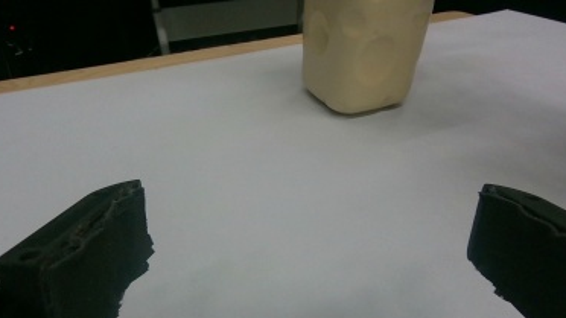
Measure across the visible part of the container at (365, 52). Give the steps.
Physical size ~ 9.7 cm
Edges: (303, 57), (419, 57)
Apparent size = 419 - 303 = 116 px
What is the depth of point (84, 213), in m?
0.070
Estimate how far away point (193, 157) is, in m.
0.247
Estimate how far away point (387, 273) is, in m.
0.171
